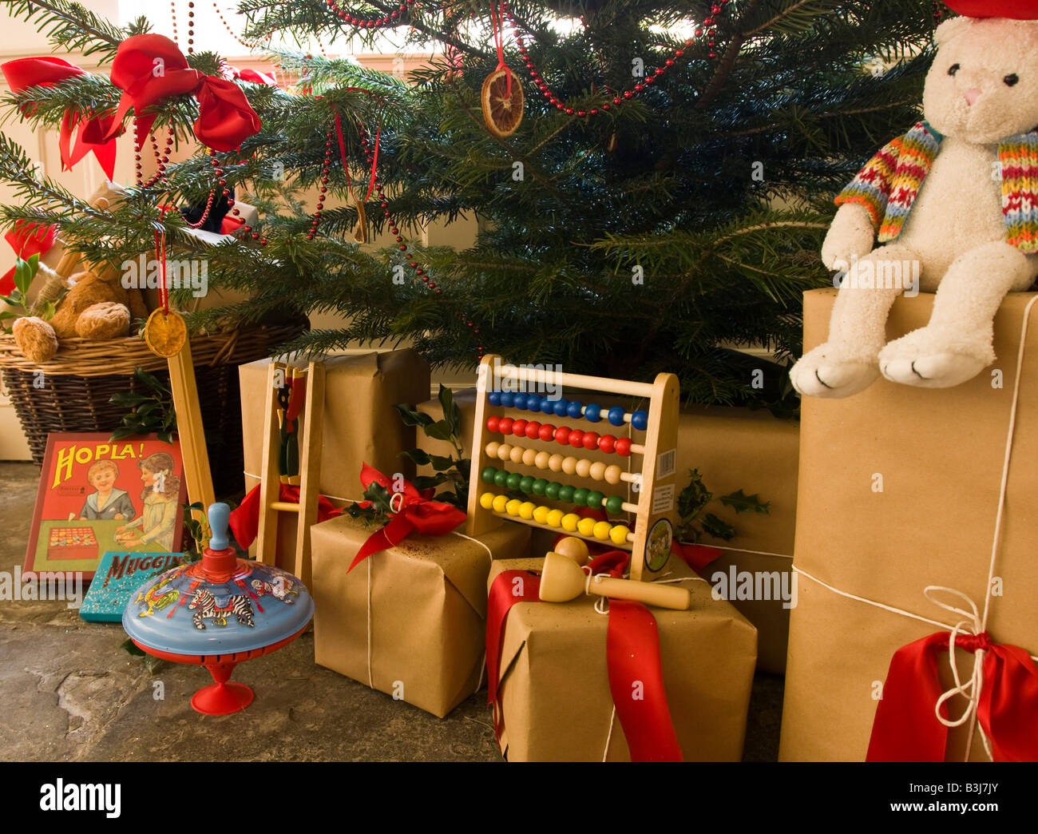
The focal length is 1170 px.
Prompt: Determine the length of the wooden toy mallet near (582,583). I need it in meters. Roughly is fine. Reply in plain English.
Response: Measured end to end, the wooden toy mallet near (582,583) is approximately 0.15 metres.

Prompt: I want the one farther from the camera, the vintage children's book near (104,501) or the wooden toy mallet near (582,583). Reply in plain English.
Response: Seen from the camera, of the vintage children's book near (104,501) and the wooden toy mallet near (582,583) the further one is the vintage children's book.

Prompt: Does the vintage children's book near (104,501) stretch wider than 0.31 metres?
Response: no

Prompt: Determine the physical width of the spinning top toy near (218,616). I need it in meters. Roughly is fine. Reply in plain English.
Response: The real-world width of the spinning top toy near (218,616) is close to 0.19 metres.

